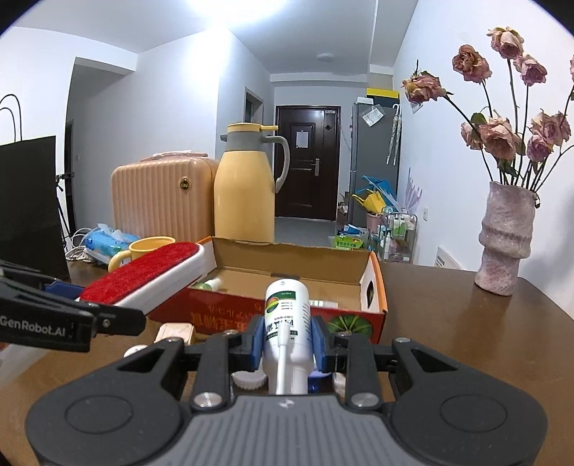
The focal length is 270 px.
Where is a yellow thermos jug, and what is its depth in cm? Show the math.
Pixel: (246, 190)
Edges: (215, 177), (281, 186)
Size in pixels = √((281 − 215)² + (186 − 177)²) = 67 px
Physical size ≈ 14.8 cm
Distance = focal length × physical size ÷ size in pixels = 270 × 14.8 ÷ 67 = 59.6 cm
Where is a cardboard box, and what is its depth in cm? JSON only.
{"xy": [347, 279], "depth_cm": 50.3}
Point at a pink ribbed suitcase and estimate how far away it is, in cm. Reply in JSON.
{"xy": [160, 196], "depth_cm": 57.2}
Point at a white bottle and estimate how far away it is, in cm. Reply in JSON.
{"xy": [286, 296], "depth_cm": 14.6}
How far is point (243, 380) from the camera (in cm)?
24.6
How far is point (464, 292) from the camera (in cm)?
47.6
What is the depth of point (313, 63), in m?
3.383
